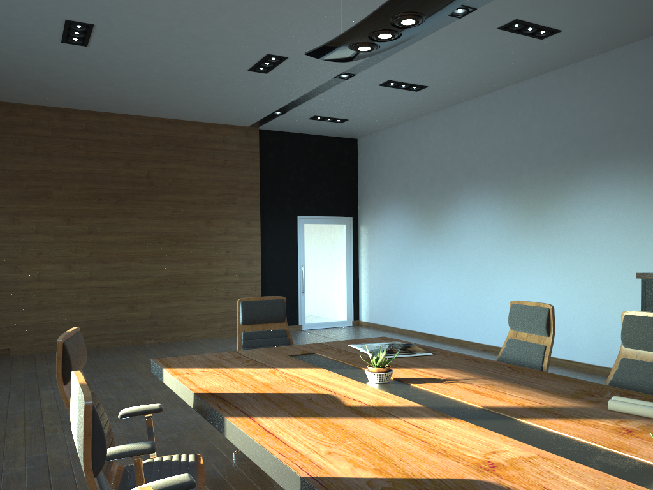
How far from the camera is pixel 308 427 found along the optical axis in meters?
2.14

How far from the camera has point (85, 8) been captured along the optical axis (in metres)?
5.16

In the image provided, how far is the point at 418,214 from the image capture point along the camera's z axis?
9577mm

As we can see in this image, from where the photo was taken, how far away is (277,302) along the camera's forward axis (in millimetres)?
4429

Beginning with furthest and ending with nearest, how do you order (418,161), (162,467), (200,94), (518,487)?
1. (418,161)
2. (200,94)
3. (162,467)
4. (518,487)

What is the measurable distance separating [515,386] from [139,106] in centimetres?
760

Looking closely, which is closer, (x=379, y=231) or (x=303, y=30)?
(x=303, y=30)

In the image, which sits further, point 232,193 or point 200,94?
point 232,193

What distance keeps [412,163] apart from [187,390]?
7.61 metres

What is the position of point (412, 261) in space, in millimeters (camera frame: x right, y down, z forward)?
(1489, -159, 9737)

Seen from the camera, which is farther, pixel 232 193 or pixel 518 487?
pixel 232 193

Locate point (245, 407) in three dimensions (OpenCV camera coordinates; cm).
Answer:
(-35, 59, 243)

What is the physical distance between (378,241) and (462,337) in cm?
276

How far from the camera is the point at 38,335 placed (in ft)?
27.9

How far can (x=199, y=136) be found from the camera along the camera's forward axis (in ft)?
31.5

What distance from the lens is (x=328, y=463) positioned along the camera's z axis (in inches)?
69.7

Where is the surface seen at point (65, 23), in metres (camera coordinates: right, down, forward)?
(-2.53, -2.40, 5.48)

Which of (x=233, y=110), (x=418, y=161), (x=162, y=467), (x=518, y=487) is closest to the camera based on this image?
(x=518, y=487)

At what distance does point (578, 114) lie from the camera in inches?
267

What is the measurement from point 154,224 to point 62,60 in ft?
10.6

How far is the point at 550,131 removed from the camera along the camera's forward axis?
7.16 m

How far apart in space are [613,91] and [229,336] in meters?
6.85

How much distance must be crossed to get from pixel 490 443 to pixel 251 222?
850 cm
